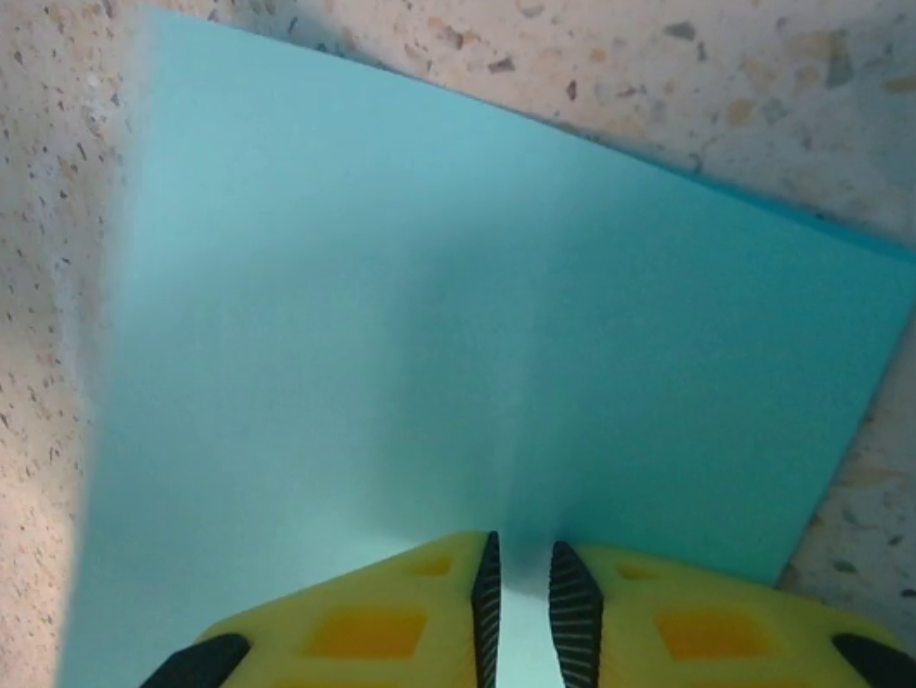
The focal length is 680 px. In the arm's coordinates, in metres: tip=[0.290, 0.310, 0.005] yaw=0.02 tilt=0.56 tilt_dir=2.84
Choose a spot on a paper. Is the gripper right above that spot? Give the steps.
Paper: at (412, 315)
Spot straight below the gripper: (537, 564)
Gap right in the picture ≈ -0.018 m
Gap up in the picture ≈ 0.034 m
Picture right, in the arm's axes = (cos(yaw), sin(yaw)) = (cos(0.02), sin(0.02)) = (1.000, 0.020)
Picture up, in the arm's axes = (-sin(yaw), cos(yaw)) = (-0.020, 1.000)
Move = gap right · picture right + gap up · picture up = -0.018 · (1.000, 0.020) + 0.034 · (-0.020, 1.000) = (-0.019, 0.034) m
Goal = tip + move = (0.290, 0.310) + (-0.019, 0.034) = (0.271, 0.344) m
Distance to move = √((-0.019)² + 0.034²) = 0.039 m
Lined up (within 0.02 m)? 0.039 ≥ 0.02, so no
